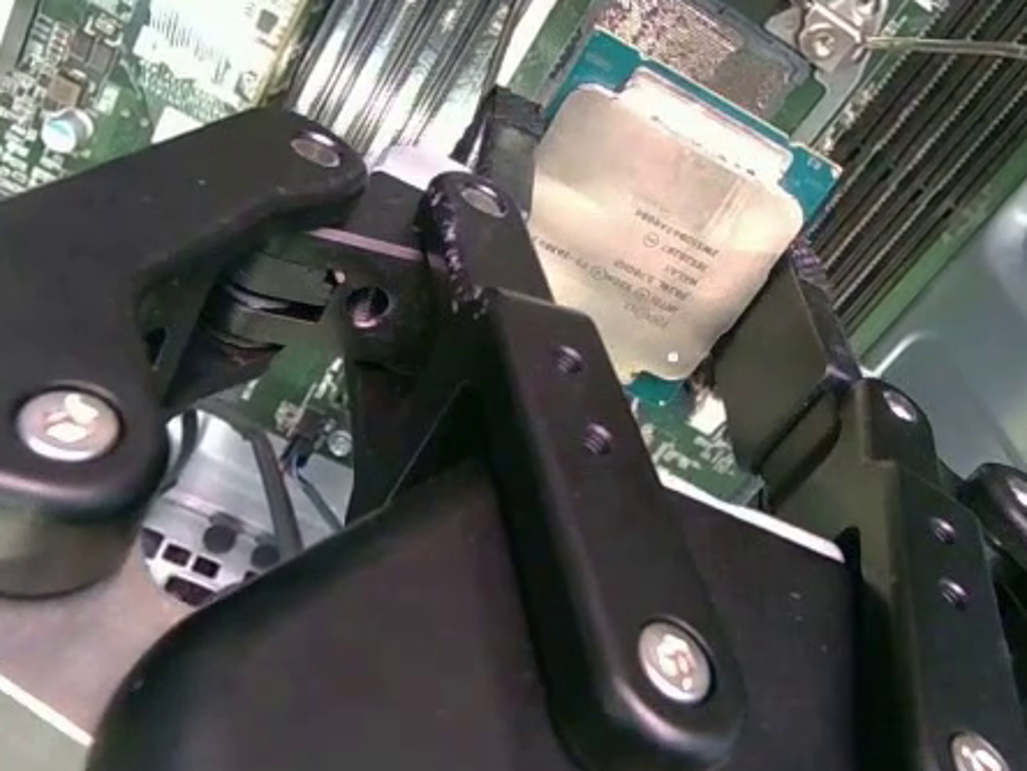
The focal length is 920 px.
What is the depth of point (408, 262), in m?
0.11
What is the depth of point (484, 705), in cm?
6.2
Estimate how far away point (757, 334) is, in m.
0.15
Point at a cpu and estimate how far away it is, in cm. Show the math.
Location: (667, 230)
Opposite edges: (538, 148), (759, 288)
Apparent span = √((759 − 538)² + (288 − 148)²) = 262 px
Real span ≈ 4.3 cm
Distance = focal length × real span ÷ apparent span = 920 × 4.3 ÷ 262 = 15.1 cm
